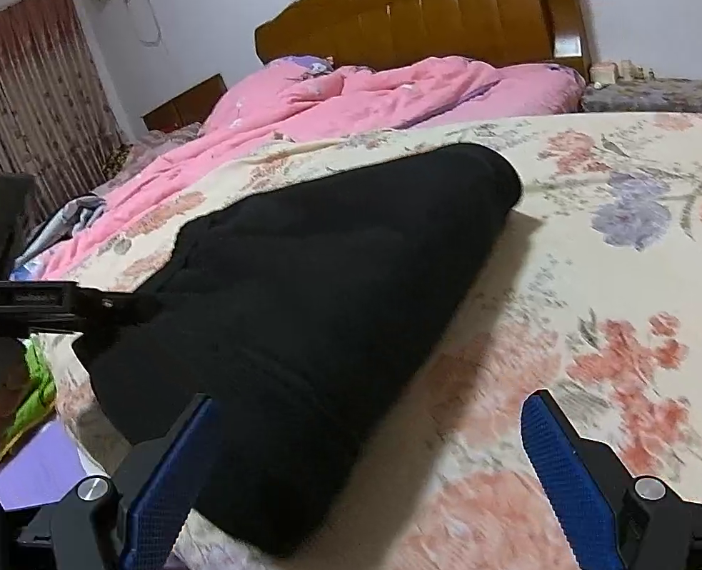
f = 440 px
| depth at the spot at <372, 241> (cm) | 27.4 |
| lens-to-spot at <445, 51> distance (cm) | 167.6 |
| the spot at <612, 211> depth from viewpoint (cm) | 29.4 |
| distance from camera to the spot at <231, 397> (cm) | 19.4 |
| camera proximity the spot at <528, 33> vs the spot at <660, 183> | spot at <660, 183> |
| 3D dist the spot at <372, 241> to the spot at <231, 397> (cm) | 13.2 |
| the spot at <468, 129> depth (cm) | 56.8 |
